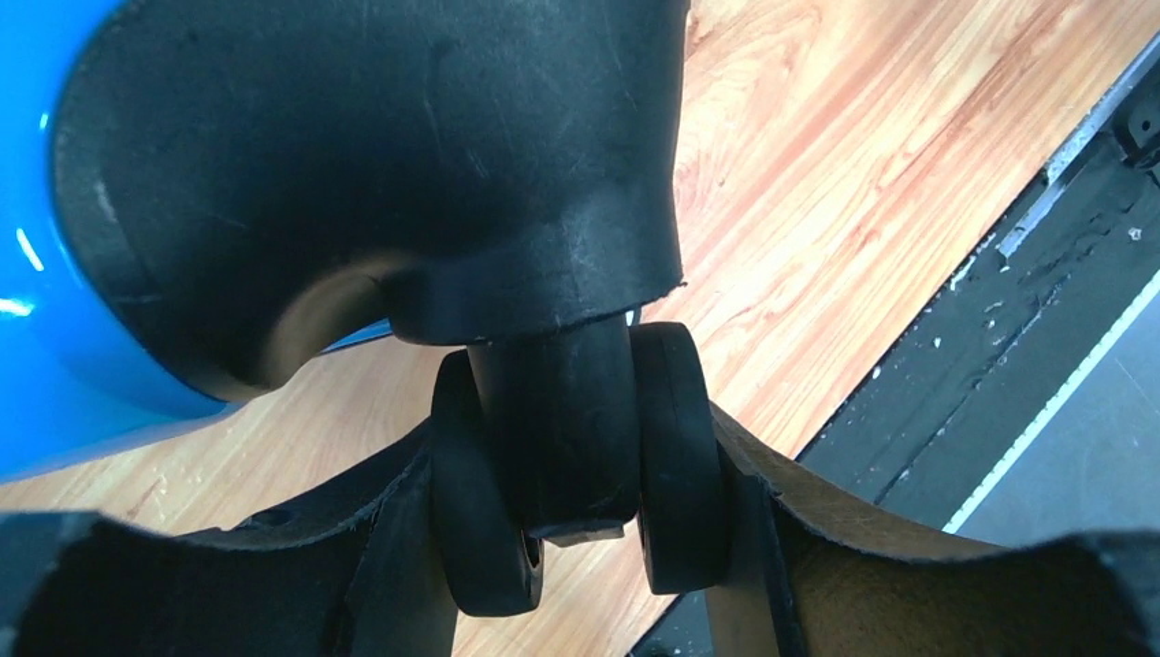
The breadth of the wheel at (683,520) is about 1.4 centimetres.
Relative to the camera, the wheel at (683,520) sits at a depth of 10.6 centimetres.
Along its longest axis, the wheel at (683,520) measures 5.2 centimetres.
